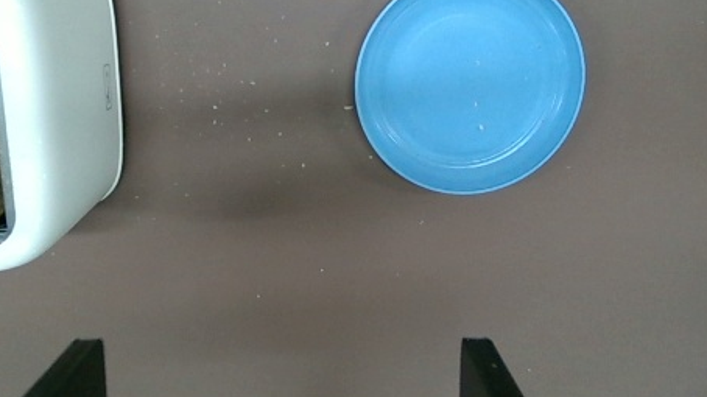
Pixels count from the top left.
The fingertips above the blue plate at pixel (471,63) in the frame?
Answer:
no
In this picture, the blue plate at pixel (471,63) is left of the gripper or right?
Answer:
right
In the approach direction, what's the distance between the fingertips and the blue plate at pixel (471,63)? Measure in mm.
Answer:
377
